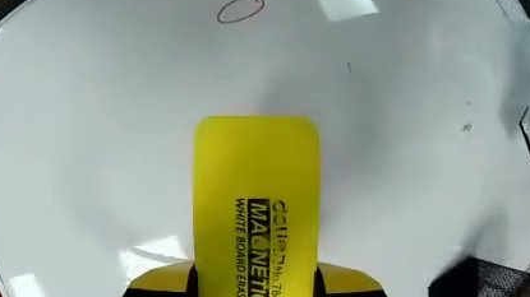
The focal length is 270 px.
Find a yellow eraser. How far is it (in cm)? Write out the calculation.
Pixel: (256, 166)
Endpoints: (194, 240), (317, 240)
Apparent span = 317 − 194 = 123 px
Actual span ≈ 4.6 cm
Distance from the camera = focal length × actual span ÷ apparent span = 270 × 4.6 ÷ 123 = 10.1 cm
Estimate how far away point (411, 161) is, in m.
0.21
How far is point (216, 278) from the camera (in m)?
0.09
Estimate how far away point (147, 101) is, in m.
0.21
